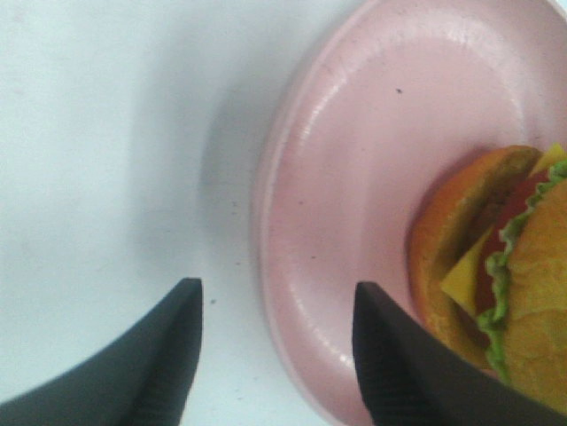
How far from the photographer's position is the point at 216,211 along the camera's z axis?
18.1cm

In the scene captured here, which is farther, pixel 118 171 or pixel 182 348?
pixel 118 171

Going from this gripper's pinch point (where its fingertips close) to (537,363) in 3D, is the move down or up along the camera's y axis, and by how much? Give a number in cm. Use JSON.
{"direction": "down", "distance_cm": 2.8}

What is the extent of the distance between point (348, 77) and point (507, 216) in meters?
0.088

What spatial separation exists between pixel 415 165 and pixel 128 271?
13.5cm

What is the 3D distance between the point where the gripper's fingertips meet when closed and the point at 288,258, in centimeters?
7.0

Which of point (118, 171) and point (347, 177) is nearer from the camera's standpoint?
point (118, 171)

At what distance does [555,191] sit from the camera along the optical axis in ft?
0.567

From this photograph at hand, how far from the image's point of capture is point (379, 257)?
0.208 meters

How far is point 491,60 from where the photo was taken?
0.731ft

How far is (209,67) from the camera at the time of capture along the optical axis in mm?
173

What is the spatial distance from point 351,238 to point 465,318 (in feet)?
0.200

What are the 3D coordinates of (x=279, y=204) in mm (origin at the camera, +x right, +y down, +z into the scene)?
(-2, 4, 185)

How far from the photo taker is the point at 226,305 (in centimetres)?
18.8

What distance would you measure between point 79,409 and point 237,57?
14.4 centimetres

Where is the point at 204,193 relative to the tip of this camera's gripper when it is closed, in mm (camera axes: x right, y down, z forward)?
(-32, -32, 58)

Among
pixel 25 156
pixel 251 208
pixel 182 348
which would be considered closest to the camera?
pixel 182 348

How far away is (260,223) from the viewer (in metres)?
0.187

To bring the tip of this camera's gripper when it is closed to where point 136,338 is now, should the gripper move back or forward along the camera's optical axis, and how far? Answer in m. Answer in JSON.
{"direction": "back", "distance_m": 0.038}

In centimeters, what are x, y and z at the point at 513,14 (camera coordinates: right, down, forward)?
(11.1, -8.7, 21.5)

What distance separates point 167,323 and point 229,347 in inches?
4.31

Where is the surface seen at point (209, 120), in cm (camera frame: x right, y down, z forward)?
(-2.9, -3.0, 17.6)

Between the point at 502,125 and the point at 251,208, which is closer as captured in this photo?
the point at 251,208

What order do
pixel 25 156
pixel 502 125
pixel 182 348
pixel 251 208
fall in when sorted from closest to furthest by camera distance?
pixel 182 348 < pixel 25 156 < pixel 251 208 < pixel 502 125

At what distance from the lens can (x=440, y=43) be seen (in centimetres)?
21.0

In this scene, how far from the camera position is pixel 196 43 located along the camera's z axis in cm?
17.0

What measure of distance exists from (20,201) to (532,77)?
0.240m
